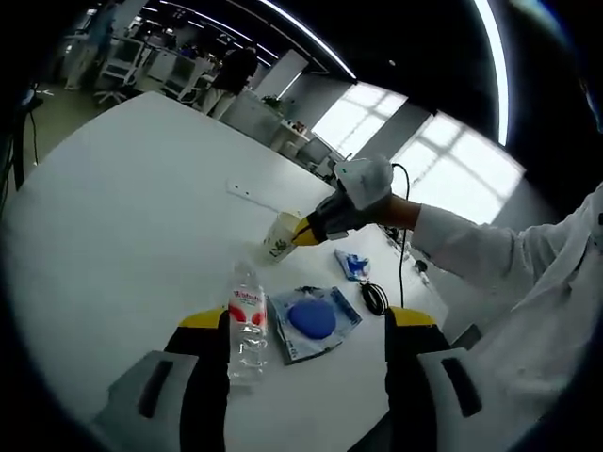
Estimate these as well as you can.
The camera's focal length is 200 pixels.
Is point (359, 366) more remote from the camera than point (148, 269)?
yep

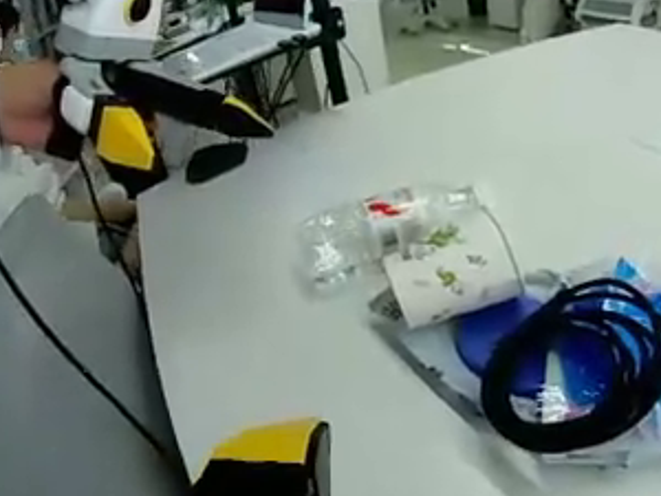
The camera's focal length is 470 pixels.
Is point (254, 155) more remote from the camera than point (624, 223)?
yep

